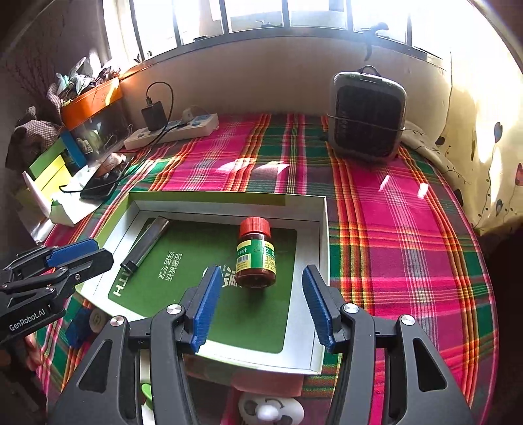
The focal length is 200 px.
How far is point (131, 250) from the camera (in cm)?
19.1
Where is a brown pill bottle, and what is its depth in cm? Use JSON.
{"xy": [255, 251], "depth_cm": 15.3}
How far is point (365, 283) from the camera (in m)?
0.16
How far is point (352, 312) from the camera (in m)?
0.07
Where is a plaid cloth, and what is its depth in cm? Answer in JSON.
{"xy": [405, 251], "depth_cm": 16.9}
